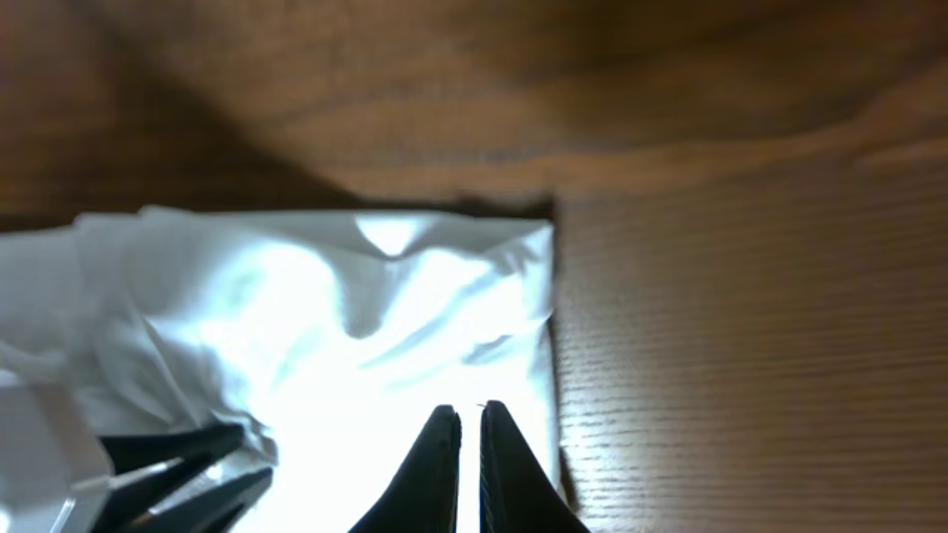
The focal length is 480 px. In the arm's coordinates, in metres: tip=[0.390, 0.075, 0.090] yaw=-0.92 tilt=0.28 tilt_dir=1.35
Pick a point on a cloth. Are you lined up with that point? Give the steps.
Cloth: at (301, 324)
Spot straight below the gripper: (514, 303)
Gap right in the image ≈ -0.085 m
Gap up in the image ≈ -0.013 m
Image right, in the arm's axes = (cos(yaw), sin(yaw)) = (cos(-0.92), sin(-0.92)) = (0.606, -0.796)
Image up, in the arm's axes = (-sin(yaw), cos(yaw)) = (0.796, 0.606)
Move = gap right × image right + gap up × image up = -0.085 × (0.606, -0.796) + (-0.013) × (0.796, 0.606) = (-0.062, 0.060) m
Target = tip + move = (0.390, 0.075) + (-0.062, 0.060) = (0.328, 0.135) m
Length of the move = √((-0.062)² + 0.060²) = 0.086 m
Lined up (within 0.02 m)? 0.086 ≥ 0.02, so no
